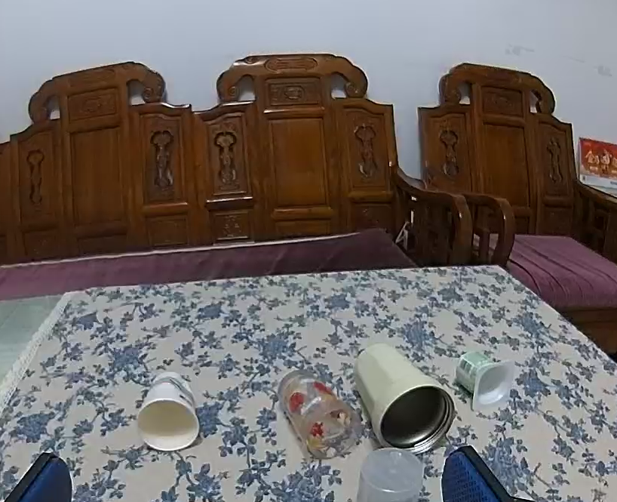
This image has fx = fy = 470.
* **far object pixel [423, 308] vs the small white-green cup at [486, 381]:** pixel [423, 308]
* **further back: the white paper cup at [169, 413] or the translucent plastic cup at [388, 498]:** white paper cup
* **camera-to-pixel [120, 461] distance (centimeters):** 44.8
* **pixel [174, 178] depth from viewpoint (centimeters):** 155.1
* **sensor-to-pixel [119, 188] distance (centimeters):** 153.0
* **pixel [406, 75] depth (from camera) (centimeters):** 163.4
